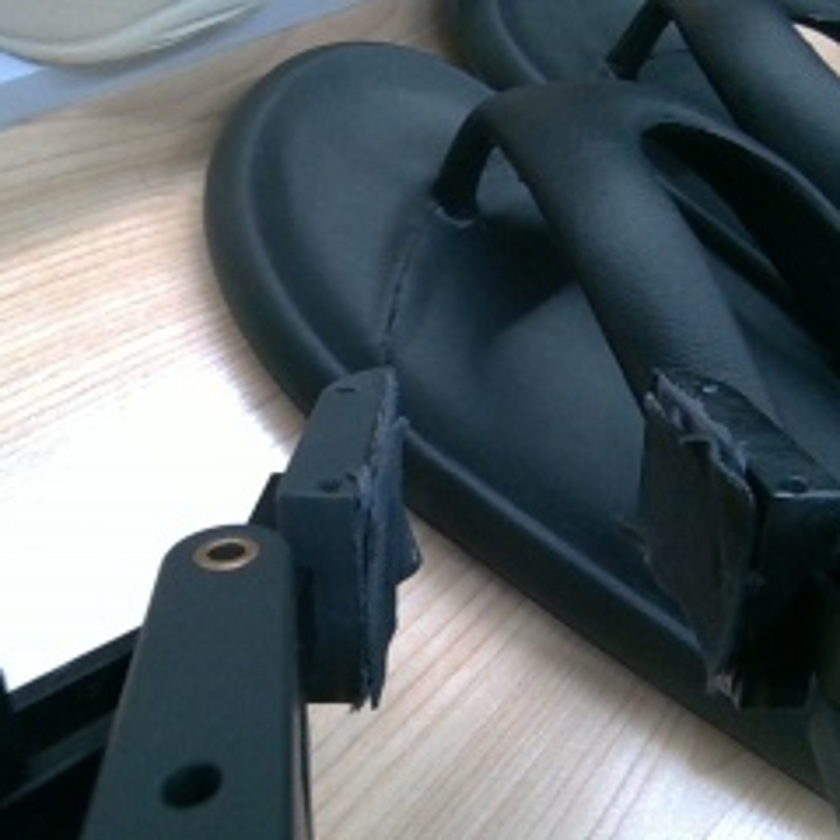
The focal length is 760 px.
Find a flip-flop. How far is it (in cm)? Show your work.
Pixel: (537, 292)
Edges: (534, 597), (831, 207)
Size in pixels = √((831 − 534)² + (597 − 207)²) = 490 px
Actual size ≈ 11.7 cm
Depth = focal length × actual size ÷ size in pixels = 760 × 11.7 ÷ 490 = 18.1 cm
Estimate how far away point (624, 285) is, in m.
0.141
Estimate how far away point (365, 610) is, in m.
0.079
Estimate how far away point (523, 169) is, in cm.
15.6
